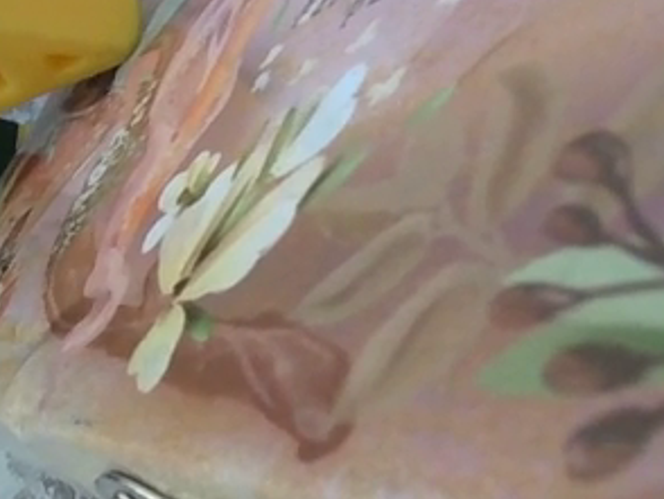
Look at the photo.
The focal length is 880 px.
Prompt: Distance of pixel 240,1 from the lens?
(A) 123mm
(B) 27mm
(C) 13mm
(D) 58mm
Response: (A)

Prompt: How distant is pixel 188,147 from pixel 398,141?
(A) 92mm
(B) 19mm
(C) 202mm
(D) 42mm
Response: (D)

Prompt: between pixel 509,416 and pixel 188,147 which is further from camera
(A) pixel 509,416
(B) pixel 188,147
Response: (B)

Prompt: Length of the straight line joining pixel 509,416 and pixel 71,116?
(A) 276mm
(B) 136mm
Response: (B)

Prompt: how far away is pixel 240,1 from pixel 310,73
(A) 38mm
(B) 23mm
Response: (A)

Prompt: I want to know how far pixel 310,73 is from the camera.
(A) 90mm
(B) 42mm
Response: (A)

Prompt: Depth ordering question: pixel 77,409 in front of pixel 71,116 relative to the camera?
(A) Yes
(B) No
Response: (A)

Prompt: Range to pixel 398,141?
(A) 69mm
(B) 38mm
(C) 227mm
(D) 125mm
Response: (A)

